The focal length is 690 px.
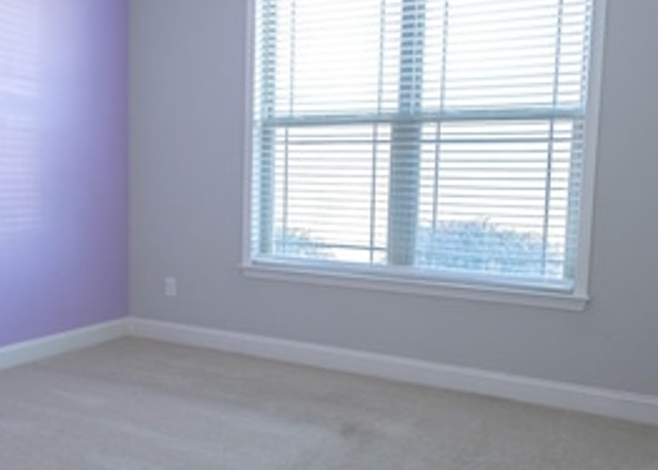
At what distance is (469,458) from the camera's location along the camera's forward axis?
2.89 meters

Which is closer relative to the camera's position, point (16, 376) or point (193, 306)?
point (16, 376)

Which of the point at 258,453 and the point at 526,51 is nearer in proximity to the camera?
the point at 258,453

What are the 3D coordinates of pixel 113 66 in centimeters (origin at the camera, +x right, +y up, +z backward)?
(-142, 110, -435)

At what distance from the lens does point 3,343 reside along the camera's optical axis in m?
3.72

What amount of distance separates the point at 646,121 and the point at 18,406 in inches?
124

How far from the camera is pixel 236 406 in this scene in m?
3.33

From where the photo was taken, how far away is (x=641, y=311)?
3.39 meters

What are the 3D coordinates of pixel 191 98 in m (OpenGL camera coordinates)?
(-0.90, 0.87, -4.31)

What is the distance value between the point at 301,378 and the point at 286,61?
6.06ft

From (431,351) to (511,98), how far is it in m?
1.36

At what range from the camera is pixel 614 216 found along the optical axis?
11.2 feet

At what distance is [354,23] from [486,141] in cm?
100

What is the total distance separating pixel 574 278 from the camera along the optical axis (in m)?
3.51

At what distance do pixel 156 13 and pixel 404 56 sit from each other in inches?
65.8

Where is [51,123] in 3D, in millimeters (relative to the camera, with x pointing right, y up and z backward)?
(-1665, 662, -3914)

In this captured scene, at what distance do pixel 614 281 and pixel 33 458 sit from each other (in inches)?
105

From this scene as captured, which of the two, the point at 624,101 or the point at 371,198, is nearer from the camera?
the point at 624,101

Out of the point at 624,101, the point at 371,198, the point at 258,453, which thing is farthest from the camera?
the point at 371,198

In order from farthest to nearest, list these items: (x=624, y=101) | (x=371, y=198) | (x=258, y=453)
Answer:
1. (x=371, y=198)
2. (x=624, y=101)
3. (x=258, y=453)

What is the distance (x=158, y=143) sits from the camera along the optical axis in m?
4.44

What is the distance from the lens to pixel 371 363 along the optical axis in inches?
155

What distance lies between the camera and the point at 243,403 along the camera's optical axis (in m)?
3.37
